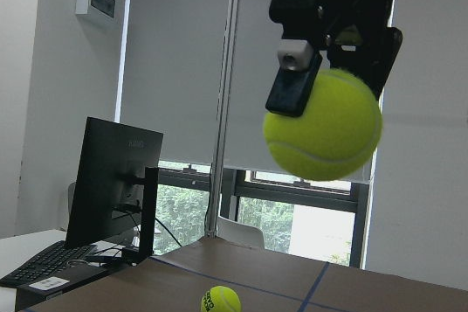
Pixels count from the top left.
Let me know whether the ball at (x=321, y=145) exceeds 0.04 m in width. yes
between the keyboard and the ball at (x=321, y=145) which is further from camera the keyboard
